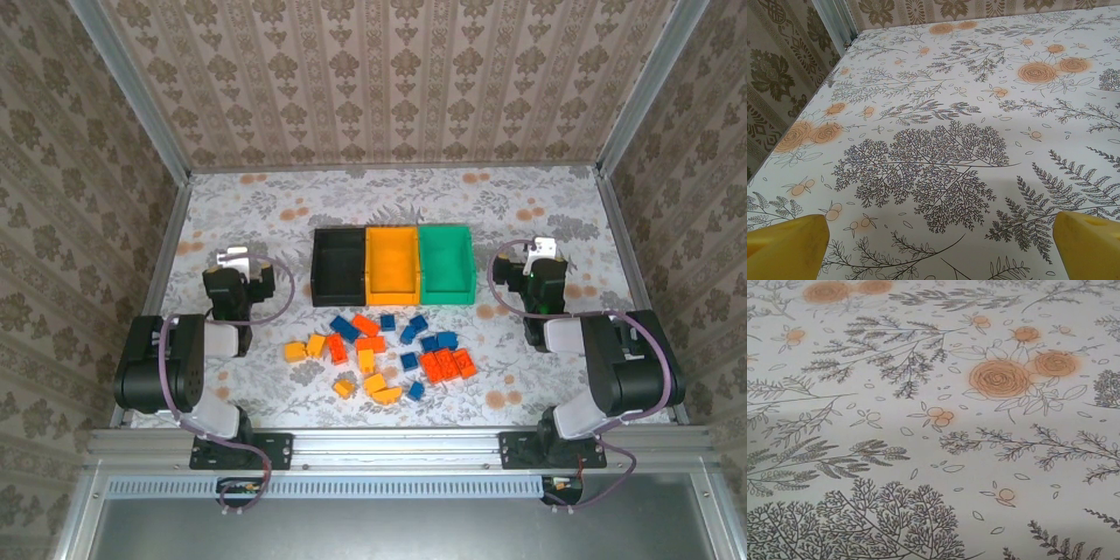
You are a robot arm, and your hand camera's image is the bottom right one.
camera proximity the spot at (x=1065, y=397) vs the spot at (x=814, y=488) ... The spot at (x=814, y=488)
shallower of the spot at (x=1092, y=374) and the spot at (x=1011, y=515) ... The spot at (x=1011, y=515)
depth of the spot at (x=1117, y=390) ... 262 millimeters
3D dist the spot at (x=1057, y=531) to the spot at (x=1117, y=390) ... 116 millimeters
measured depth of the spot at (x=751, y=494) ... 216 millimeters
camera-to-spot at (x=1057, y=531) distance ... 192 millimeters
